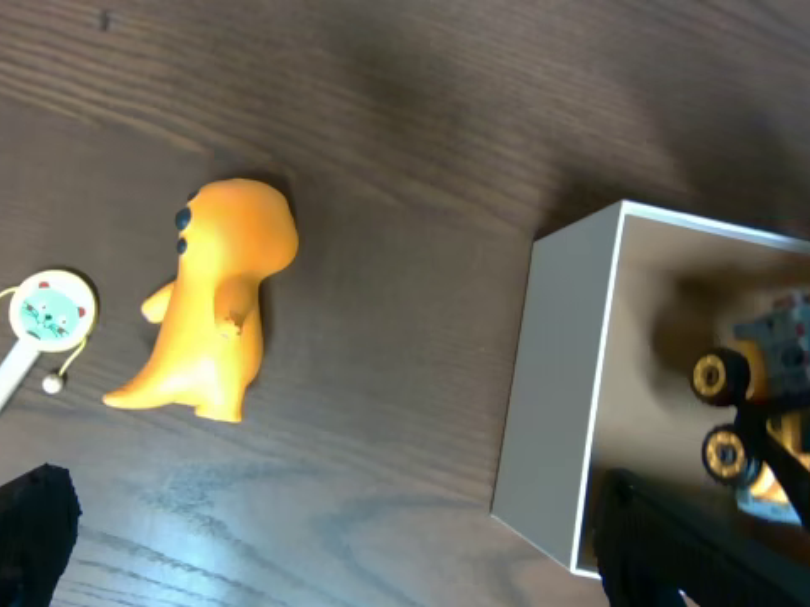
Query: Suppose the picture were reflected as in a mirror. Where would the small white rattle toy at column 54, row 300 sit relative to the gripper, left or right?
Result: right
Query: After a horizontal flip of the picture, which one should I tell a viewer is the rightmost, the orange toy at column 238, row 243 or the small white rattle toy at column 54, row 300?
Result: the small white rattle toy
